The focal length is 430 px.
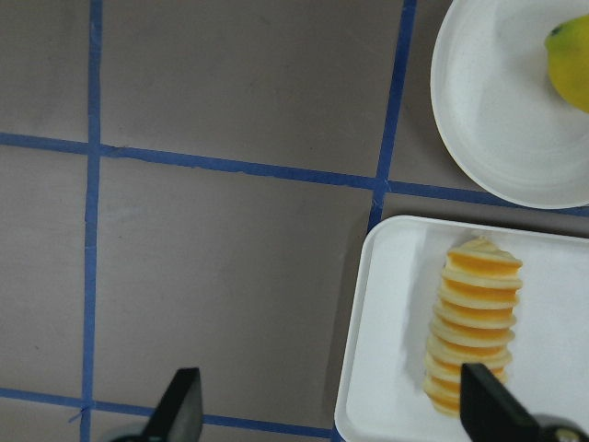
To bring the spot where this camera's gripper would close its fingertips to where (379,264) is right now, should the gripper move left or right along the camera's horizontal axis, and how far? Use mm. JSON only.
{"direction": "right", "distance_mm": 59}

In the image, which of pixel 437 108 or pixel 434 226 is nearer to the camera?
pixel 437 108

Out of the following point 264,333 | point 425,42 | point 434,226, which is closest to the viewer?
point 425,42

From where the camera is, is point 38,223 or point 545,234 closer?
point 545,234

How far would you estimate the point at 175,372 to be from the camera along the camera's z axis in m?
0.395

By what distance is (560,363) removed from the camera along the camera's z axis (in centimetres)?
38.2

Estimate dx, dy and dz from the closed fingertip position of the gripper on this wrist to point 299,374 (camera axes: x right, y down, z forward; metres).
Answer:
(-0.009, 0.083, 0.232)

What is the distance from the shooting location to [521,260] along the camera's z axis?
1.190 ft

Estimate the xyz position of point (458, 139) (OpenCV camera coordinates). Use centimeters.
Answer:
(12.6, -6.3, 33.2)

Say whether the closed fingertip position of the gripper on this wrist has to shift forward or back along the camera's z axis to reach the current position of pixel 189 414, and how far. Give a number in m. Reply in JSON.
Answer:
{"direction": "back", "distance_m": 0.031}

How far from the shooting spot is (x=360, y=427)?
0.401 metres

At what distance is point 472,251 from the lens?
0.332 metres

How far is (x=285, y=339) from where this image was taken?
1.265 feet

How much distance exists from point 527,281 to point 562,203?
7.6 cm

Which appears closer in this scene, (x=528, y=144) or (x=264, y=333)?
(x=528, y=144)

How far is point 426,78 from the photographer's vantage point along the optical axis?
336 millimetres

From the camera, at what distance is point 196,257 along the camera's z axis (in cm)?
37.1

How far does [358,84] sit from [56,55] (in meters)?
0.240

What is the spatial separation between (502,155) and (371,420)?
26.3 cm

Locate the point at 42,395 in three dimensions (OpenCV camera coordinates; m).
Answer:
(-0.241, 0.166, 0.404)

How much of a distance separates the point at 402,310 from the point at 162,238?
21.8 centimetres

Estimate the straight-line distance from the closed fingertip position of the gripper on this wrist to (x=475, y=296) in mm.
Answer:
211

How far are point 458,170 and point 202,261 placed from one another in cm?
22.8

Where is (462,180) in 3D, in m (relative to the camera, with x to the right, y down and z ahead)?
(0.136, -0.033, 0.352)

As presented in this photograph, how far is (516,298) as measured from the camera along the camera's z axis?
1.105 ft

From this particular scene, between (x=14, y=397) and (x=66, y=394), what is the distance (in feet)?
0.172

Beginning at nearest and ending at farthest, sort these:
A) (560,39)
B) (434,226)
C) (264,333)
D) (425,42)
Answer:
(560,39) < (425,42) < (434,226) < (264,333)
